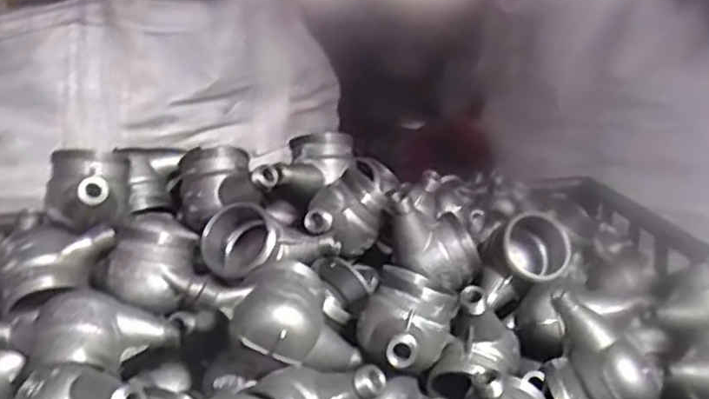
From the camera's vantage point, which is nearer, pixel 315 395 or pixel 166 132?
pixel 315 395

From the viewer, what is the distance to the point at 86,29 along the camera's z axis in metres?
1.17

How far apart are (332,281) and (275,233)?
0.271ft

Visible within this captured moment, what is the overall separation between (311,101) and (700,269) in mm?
853

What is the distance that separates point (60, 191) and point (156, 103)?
1.996ft

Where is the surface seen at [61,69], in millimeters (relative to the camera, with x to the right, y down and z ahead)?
(-494, -218, 1174)

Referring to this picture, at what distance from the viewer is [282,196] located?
82.1 cm

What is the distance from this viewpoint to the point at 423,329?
0.59 meters

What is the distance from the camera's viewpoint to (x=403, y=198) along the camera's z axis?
2.289 ft

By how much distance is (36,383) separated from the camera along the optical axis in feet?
1.83

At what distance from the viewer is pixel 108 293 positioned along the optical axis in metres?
0.66

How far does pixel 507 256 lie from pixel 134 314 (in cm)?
37.3

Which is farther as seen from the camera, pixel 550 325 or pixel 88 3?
pixel 88 3

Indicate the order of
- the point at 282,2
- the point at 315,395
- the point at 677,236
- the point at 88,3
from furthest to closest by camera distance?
the point at 282,2, the point at 88,3, the point at 677,236, the point at 315,395

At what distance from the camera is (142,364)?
2.280ft

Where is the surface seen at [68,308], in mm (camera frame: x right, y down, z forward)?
(-255, 97, 617)

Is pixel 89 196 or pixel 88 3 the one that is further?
pixel 88 3

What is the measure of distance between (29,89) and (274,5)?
443 millimetres

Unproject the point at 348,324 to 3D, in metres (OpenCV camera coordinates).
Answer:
(-0.005, 0.121, 0.659)

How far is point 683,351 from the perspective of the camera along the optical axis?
74.9 cm

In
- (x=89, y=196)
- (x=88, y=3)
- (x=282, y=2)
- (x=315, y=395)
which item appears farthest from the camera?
(x=282, y=2)

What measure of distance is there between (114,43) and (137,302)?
2.203 feet

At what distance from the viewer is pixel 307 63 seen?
54.82 inches
